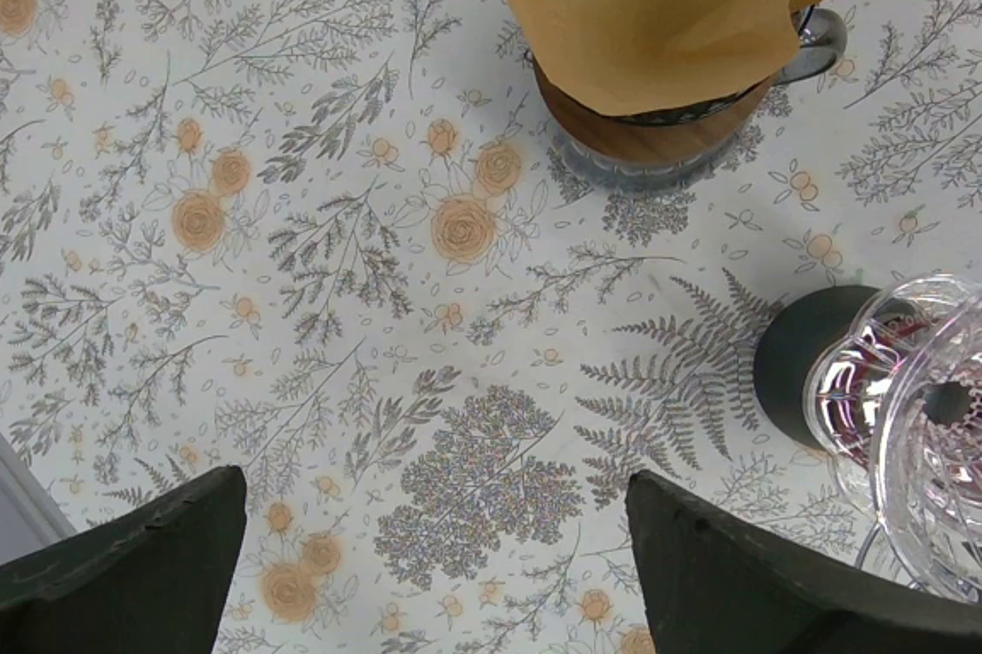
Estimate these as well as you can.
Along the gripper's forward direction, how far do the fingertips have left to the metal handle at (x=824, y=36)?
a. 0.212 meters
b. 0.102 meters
a
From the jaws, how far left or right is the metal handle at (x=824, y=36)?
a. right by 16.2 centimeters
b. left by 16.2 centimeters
a
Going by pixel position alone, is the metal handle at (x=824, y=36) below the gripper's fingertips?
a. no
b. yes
a
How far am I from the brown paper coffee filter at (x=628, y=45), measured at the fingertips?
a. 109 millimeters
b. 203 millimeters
b
